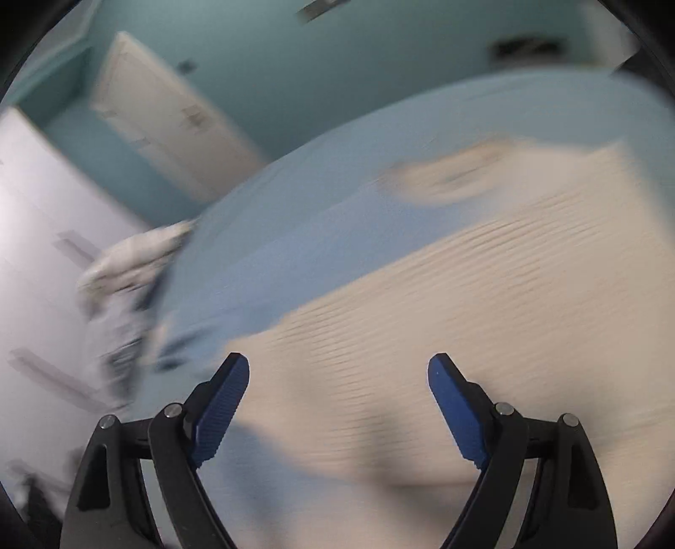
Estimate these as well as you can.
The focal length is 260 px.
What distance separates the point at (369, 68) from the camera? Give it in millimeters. 1062 mm.
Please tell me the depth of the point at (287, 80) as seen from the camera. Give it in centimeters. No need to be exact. 119 cm.
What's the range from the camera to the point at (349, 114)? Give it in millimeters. 1366 mm.
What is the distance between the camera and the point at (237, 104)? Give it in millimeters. 1359 mm.
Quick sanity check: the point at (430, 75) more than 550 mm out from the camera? Yes.
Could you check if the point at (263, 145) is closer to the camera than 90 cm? No.
